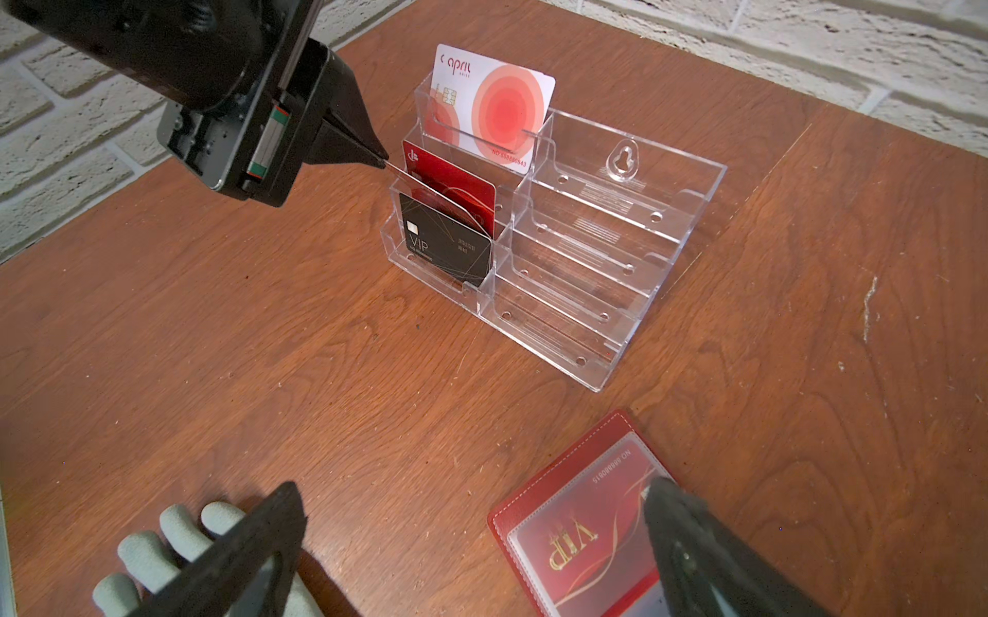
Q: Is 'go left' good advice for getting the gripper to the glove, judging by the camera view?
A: yes
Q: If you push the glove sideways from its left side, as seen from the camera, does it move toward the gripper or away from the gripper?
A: toward the gripper
